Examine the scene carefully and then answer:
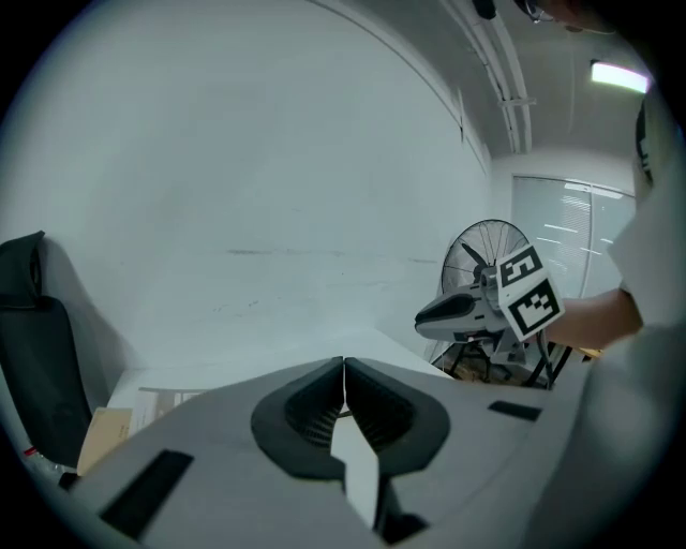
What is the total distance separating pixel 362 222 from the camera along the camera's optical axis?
1.752ft

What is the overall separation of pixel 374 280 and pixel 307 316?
29.3cm

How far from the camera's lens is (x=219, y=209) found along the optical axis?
0.992 ft

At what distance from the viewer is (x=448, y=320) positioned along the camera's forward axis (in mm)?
189

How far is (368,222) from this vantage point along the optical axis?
1.792ft

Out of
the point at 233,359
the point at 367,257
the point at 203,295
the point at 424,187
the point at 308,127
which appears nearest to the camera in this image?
the point at 203,295

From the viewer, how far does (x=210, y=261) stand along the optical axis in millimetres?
317

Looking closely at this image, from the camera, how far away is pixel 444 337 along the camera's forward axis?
7.37 inches

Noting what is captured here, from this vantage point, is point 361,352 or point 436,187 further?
point 436,187

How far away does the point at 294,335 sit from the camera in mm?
486

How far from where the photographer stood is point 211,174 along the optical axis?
271 millimetres

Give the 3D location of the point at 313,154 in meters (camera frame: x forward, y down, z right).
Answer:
(0.388, -0.336, -0.082)

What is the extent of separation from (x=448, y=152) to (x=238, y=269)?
1282 millimetres

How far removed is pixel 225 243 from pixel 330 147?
0.396 metres

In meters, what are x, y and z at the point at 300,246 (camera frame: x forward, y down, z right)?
(0.435, -0.080, -0.116)

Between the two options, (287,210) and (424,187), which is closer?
(287,210)

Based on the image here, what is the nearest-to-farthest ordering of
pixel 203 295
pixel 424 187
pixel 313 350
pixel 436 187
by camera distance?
pixel 203 295 < pixel 313 350 < pixel 424 187 < pixel 436 187

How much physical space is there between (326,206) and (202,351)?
543 millimetres

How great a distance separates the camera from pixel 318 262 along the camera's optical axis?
477 mm

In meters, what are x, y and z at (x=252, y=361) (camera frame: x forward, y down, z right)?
(0.408, 0.257, -0.267)

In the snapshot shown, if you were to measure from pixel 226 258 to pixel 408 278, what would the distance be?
74.2cm

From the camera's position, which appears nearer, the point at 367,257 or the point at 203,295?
the point at 203,295

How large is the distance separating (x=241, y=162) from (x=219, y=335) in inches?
17.41
